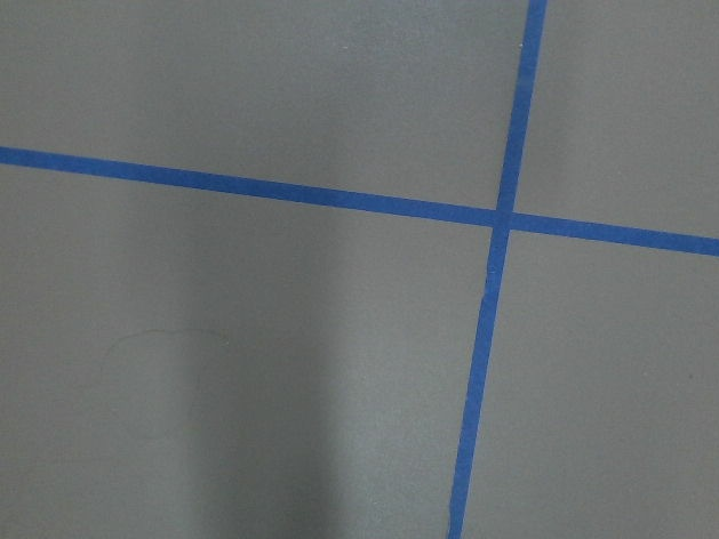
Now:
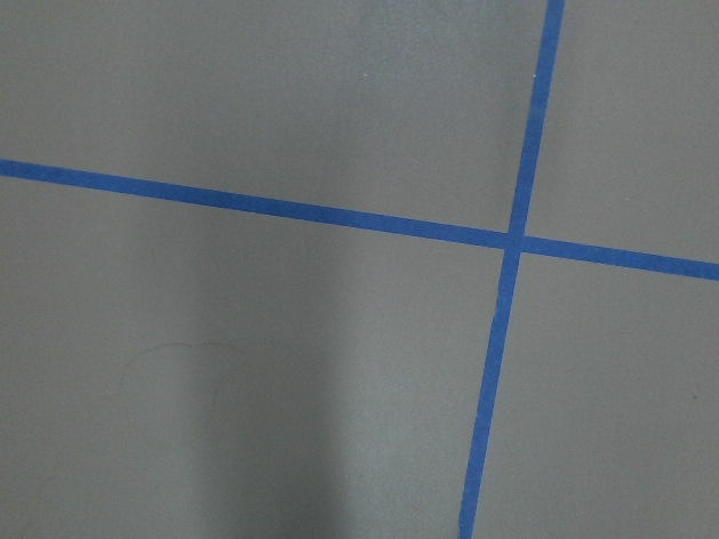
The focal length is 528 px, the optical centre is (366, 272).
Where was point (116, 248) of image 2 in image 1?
[93, 232]
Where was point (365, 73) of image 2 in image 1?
[345, 46]
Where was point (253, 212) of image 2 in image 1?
[233, 193]
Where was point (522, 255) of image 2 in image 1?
[512, 232]
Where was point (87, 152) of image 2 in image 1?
[61, 134]
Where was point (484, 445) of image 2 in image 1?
[475, 429]
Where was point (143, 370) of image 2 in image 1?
[125, 357]
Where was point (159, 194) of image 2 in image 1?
[136, 176]
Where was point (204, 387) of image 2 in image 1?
[187, 374]
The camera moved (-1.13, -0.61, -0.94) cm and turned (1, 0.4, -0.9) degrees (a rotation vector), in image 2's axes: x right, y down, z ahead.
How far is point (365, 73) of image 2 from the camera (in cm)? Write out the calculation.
Same point in image 1: (345, 46)
Lens distortion: small
Corrected for the turn = (345, 46) rotated by (-1, -0.4, 0.9) degrees = (345, 56)
Shift in x = 345 - 365 = -20 px
Pixels from centre = 345 - 366 = -21 px
Depth = (focal length * move right - pixels from centre * move ahead) / shift = (528 * (-1.13) - (-21) * (-0.94)) / (-20) = (-596.64 - 19.74) / (-20) = -616.38 / (-20) = 30.8 cm
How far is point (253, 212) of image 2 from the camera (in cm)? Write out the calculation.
Same point in image 1: (233, 193)
Lens distortion: small
Corrected for the turn = (233, 193) rotated by (-1, -0.4, 0.9) degrees = (231, 200)
Shift in x = 231 - 253 = -22 px
Pixels from centre = 231 - 366 = -135 px
Depth = (focal length * move right - pixels from centre * move ahead) / shift = (528 * (-1.13) - (-135) * (-0.94)) / (-22) = (-596.64 - 126.9) / (-22) = -723.54 / (-22) = 32.9 cm
